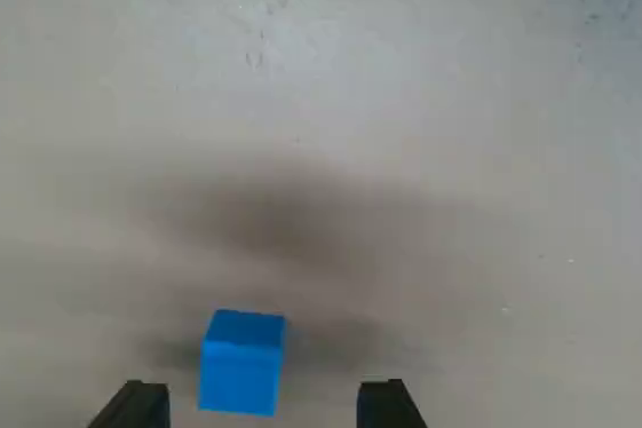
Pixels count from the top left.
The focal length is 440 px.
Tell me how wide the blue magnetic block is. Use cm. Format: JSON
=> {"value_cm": 3.4}
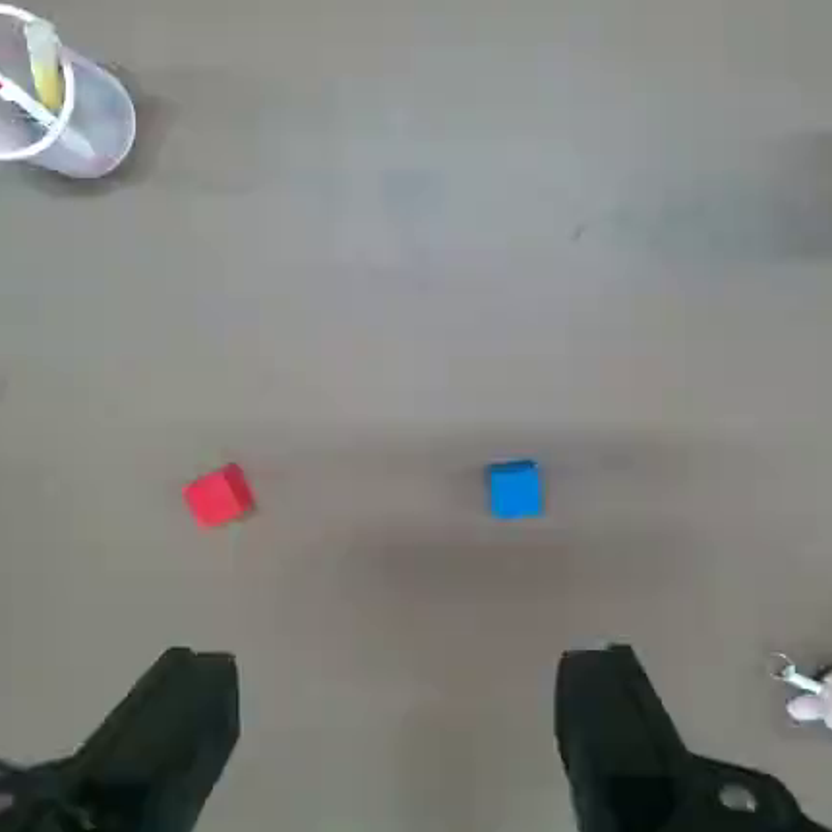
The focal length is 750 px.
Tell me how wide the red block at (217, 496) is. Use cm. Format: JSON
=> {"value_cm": 4.8}
